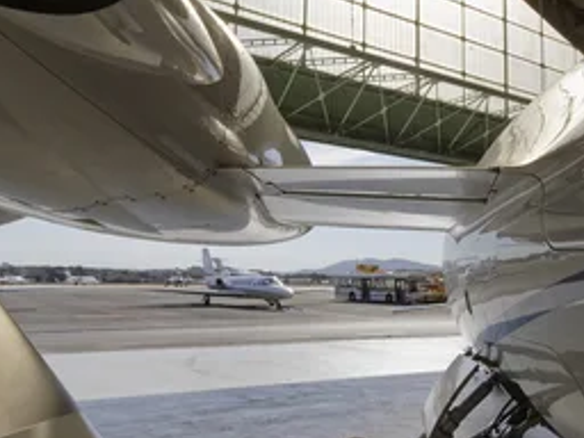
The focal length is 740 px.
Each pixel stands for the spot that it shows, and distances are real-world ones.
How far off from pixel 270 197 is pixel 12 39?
176 cm

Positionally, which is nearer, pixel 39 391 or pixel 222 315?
pixel 39 391

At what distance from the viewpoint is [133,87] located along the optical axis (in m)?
2.79

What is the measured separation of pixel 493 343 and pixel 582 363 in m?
1.24

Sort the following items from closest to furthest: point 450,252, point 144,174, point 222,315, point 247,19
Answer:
point 144,174 < point 450,252 < point 247,19 < point 222,315

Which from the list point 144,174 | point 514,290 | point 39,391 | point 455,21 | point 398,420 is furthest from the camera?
point 455,21

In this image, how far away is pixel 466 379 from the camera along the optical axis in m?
4.59

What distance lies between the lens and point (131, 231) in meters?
4.20

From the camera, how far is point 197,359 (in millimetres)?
14224

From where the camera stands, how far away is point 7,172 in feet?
10.9

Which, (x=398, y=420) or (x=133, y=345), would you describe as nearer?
(x=398, y=420)

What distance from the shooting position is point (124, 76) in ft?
8.94

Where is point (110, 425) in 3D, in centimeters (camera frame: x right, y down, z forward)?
(-187, 218, 823)

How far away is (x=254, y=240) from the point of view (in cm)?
493

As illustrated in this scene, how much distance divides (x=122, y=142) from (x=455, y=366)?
2912 millimetres

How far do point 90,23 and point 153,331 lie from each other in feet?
62.1

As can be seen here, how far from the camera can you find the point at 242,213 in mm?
4056

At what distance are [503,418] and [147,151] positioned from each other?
2.94 m

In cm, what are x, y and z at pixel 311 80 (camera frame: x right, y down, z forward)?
(52, -330, 1773)

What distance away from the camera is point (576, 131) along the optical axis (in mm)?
2362

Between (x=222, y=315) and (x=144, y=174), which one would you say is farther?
(x=222, y=315)

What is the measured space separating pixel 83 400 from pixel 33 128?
741 cm

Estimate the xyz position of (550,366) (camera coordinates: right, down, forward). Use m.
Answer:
(0.91, 0.52, 2.51)
